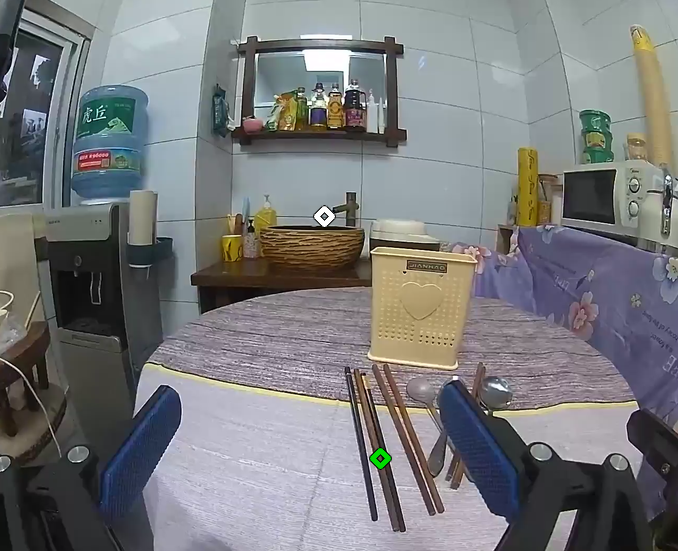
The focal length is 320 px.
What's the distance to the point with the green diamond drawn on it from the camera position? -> 25.2 cm
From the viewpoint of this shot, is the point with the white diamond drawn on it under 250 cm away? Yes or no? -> yes
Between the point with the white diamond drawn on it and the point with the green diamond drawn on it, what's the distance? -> 126.6 cm
